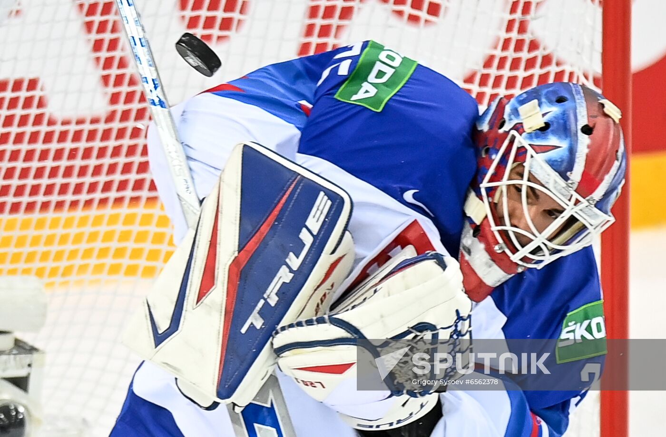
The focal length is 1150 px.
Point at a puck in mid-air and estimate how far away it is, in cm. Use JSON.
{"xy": [198, 54], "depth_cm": 172.2}
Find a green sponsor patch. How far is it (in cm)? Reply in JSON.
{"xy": [376, 77], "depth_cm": 160.0}
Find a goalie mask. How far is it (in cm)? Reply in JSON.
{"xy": [541, 180], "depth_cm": 153.2}
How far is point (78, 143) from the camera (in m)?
2.07
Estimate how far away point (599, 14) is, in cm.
190.8
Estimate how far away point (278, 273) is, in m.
1.37
